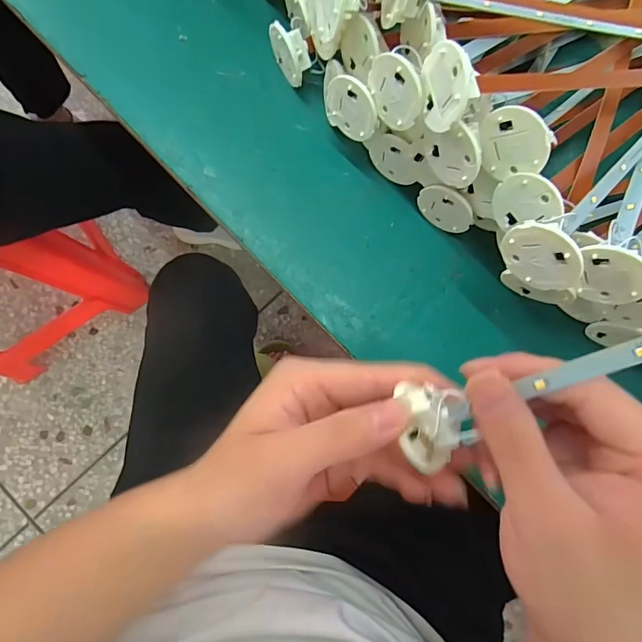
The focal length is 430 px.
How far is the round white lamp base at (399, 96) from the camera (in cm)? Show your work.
Opposite edges: (383, 52), (408, 129)
Physical size ≈ 4.4 cm
Size in pixels = sqrt((408 - 383)^2 + (129 - 52)^2) = 81 px
Depth = focal length * physical size / size in pixels = 430 * 4.4 / 81 = 23.4 cm
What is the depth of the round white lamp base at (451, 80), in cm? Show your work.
Opposite edges: (444, 39), (449, 129)
Physical size ≈ 4.3 cm
Size in pixels = sqrt((449 - 444)^2 + (129 - 39)^2) = 90 px
Depth = focal length * physical size / size in pixels = 430 * 4.3 / 90 = 20.5 cm
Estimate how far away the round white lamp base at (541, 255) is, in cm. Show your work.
Opposite edges: (501, 255), (582, 255)
Physical size ≈ 3.9 cm
Size in pixels = 582 - 501 = 81 px
Depth = focal length * physical size / size in pixels = 430 * 3.9 / 81 = 20.7 cm
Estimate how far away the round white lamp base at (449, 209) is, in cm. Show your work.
Opposite edges: (420, 190), (470, 227)
Physical size ≈ 4.1 cm
Size in pixels = sqrt((470 - 420)^2 + (227 - 190)^2) = 62 px
Depth = focal length * physical size / size in pixels = 430 * 4.1 / 62 = 28.4 cm
